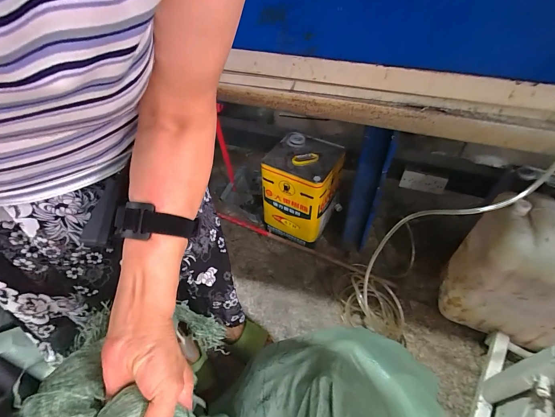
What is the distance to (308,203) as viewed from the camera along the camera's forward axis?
0.935 metres

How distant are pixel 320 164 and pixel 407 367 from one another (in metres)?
0.598

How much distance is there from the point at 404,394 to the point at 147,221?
22.41 inches

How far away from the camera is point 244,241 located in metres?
1.147

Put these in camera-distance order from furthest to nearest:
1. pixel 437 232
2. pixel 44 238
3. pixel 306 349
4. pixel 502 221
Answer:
pixel 437 232
pixel 502 221
pixel 306 349
pixel 44 238

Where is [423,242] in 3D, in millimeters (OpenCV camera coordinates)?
(605, 141, 1174)

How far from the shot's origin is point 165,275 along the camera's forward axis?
0.279 m

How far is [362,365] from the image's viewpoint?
1.906ft

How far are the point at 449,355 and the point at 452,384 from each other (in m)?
0.074

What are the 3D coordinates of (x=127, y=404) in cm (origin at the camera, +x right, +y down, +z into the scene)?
(-12.8, 16.7, 24.8)

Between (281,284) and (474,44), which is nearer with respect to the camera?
(474,44)

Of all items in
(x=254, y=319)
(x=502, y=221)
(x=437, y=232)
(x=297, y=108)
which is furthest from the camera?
(x=437, y=232)

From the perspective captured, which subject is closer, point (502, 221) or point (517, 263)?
point (517, 263)

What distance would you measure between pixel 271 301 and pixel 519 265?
26.89 inches

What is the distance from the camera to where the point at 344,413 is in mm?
509

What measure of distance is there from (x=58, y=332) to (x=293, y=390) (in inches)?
17.06

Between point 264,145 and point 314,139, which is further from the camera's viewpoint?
point 264,145

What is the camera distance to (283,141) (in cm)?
103.4

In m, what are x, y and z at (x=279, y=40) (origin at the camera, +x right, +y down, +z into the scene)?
(0.003, -0.297, 0.499)

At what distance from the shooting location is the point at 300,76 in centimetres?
50.7

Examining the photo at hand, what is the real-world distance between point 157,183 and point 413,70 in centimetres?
43.0

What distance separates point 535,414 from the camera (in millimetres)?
566

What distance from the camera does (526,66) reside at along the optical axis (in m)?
0.398
